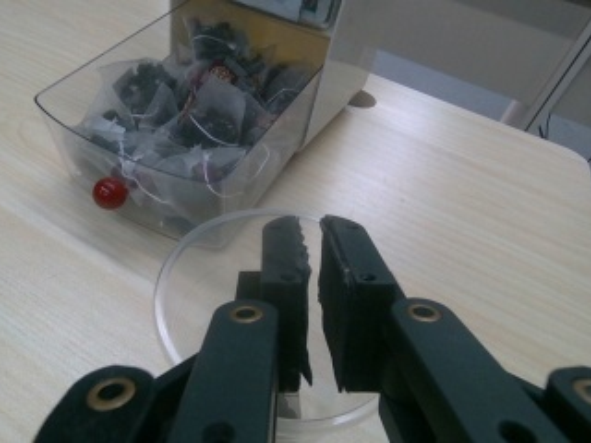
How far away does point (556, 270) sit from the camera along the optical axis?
29.6cm

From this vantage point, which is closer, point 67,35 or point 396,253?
point 396,253

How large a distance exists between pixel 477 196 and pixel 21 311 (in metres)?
0.33

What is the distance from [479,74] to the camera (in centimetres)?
147.0

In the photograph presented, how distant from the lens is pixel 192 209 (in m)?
0.21

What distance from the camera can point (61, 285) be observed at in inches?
7.86

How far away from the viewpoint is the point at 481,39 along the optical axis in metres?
1.40

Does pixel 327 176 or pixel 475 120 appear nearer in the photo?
pixel 327 176

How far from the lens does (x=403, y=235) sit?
0.29 meters

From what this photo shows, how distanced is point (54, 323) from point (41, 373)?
25mm

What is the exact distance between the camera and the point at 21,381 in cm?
16.3

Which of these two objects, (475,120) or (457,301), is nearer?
(457,301)

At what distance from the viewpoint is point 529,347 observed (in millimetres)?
239

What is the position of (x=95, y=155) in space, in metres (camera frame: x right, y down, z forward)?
(-0.106, -0.035, 0.206)

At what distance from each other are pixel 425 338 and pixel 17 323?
0.19 m

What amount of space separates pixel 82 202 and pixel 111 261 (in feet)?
0.17

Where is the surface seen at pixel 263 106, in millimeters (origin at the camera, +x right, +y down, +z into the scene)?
(-22, -78, 271)
